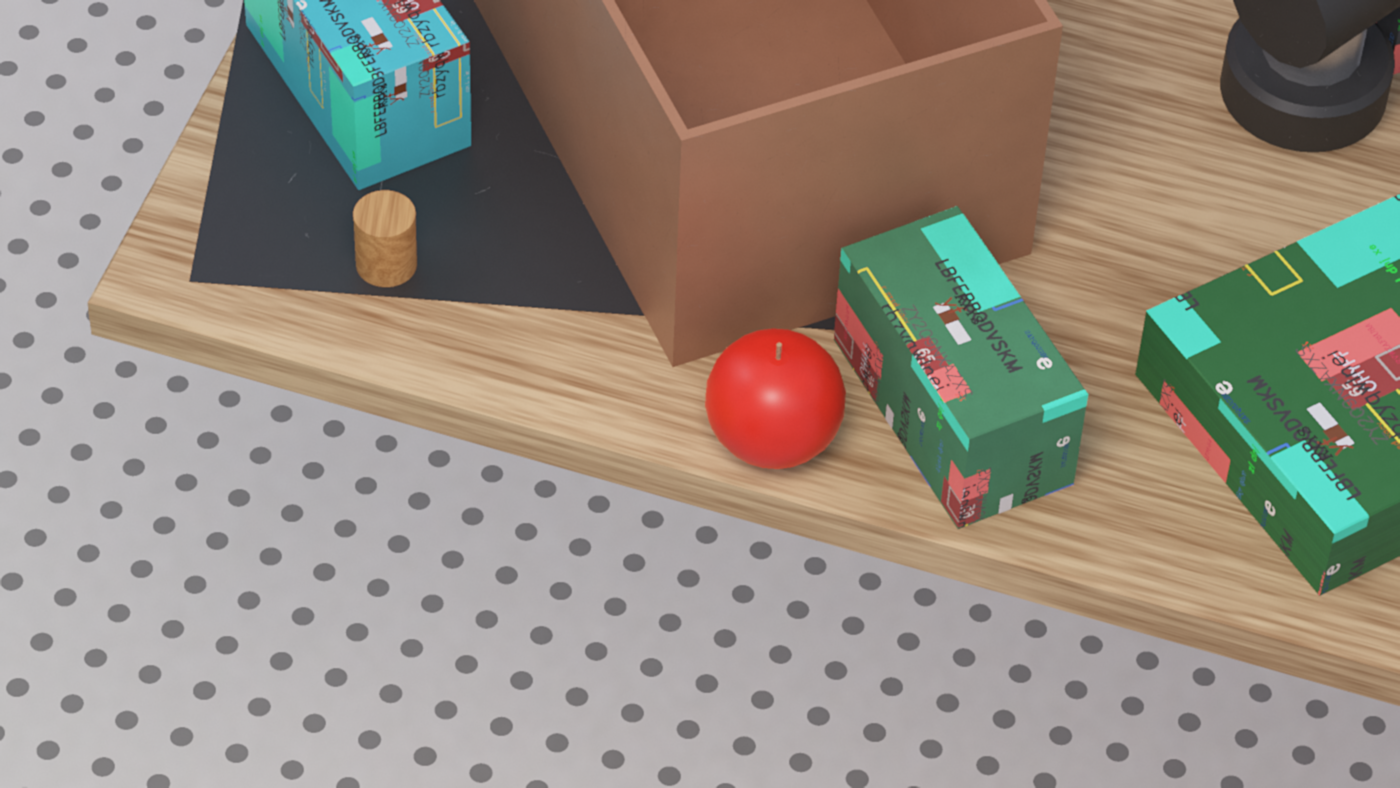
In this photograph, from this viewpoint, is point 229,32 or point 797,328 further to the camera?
point 229,32

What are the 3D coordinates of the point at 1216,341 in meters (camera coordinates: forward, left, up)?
(2.122, -0.253, 0.026)

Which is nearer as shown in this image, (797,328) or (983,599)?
(797,328)

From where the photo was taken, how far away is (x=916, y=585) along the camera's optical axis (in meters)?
3.106

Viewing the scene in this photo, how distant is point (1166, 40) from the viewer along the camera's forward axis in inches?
91.27

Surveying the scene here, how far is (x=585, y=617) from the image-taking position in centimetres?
307.9

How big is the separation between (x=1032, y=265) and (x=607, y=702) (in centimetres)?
89.6

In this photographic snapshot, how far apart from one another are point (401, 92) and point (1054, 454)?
38.3cm

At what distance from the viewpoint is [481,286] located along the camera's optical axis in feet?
7.208

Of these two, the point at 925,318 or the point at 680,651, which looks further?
the point at 680,651

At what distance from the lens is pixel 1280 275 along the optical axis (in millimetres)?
2149

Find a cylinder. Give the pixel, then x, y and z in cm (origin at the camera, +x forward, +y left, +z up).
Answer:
(385, 238), at (216.5, 15.7, 7.8)

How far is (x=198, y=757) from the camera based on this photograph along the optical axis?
2.996 m

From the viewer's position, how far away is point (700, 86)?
2.283m

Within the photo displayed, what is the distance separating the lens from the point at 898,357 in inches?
82.82

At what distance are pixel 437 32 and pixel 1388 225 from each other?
48.9cm

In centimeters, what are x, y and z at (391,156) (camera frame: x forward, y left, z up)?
(222.8, 15.9, 12.2)

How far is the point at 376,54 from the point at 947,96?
0.980 ft
